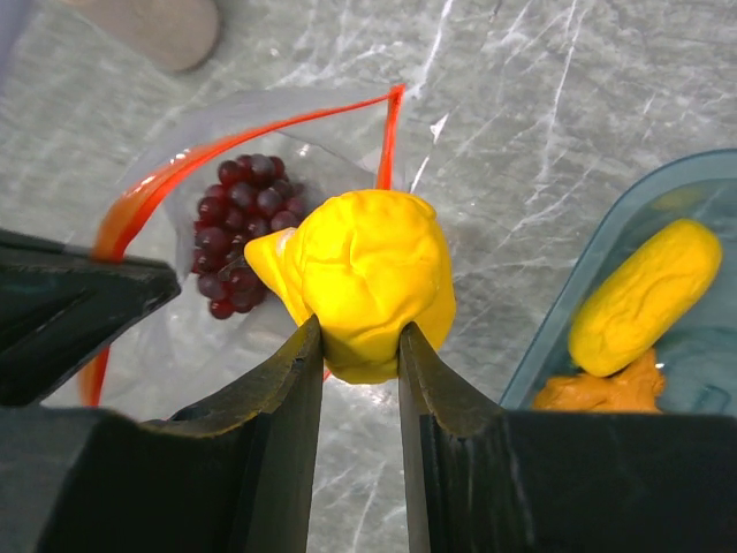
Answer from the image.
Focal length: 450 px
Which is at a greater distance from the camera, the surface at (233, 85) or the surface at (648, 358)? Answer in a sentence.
Between the surface at (648, 358) and the surface at (233, 85), the one that lies farther from the camera is the surface at (233, 85).
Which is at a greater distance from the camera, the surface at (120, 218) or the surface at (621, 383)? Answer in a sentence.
Between the surface at (621, 383) and the surface at (120, 218), the one that lies farther from the camera is the surface at (621, 383).
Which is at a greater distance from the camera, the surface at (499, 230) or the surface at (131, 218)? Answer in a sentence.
Between the surface at (131, 218) and the surface at (499, 230), the one that lies farther from the camera is the surface at (499, 230).
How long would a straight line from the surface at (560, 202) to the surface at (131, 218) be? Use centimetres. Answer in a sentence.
From the surface at (560, 202) to the surface at (131, 218) it is 29.5 centimetres.
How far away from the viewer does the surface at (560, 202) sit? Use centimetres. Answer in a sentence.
The range from the camera to the surface at (560, 202) is 34.7 centimetres.
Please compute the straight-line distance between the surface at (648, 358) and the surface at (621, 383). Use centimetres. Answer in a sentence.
The distance of the surface at (648, 358) from the surface at (621, 383) is about 2.5 centimetres.
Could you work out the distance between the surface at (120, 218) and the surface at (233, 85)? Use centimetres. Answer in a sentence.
The surface at (233, 85) lies at a distance from the surface at (120, 218) of about 30.8 centimetres.
